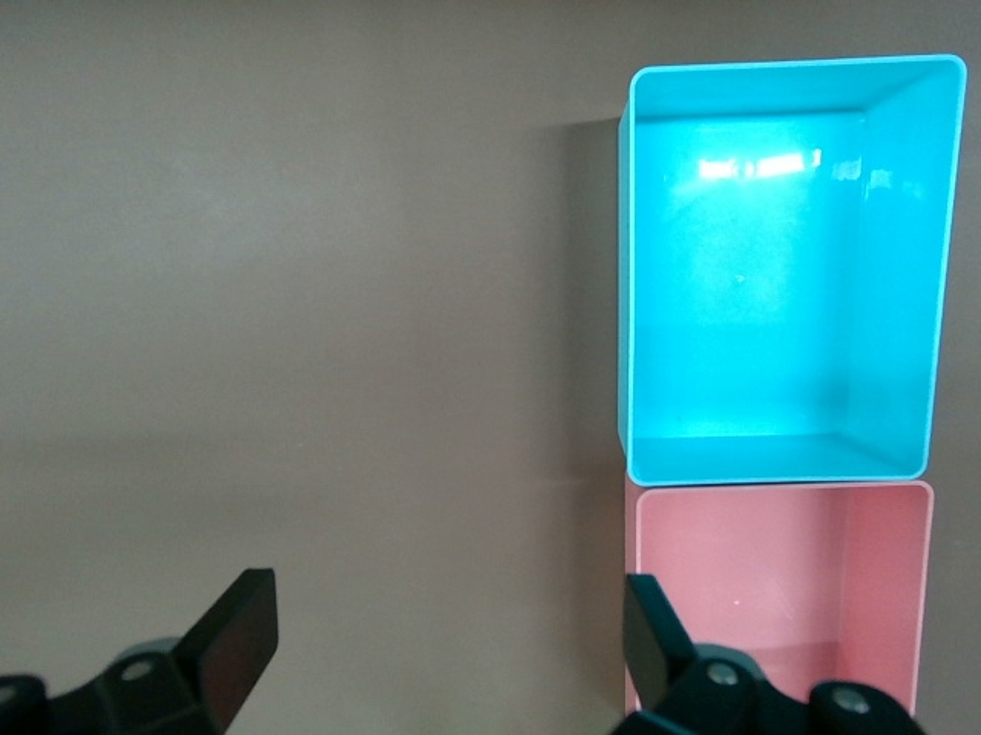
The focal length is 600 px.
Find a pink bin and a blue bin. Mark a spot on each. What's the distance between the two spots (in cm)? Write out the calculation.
Pink bin: at (802, 578), depth ~ 59.5 cm
Blue bin: at (788, 184), depth ~ 53.5 cm
Offset across the image ~ 38.2 cm
Depth offset = 59.5 - 53.5 = 6.0 cm
Total distance = sqrt(offset across the image**2 + depth offset**2) = sqrt(38.2**2 + 6.0**2) = 38.7 cm
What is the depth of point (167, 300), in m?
0.566
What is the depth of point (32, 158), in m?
0.547
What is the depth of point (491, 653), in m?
0.618
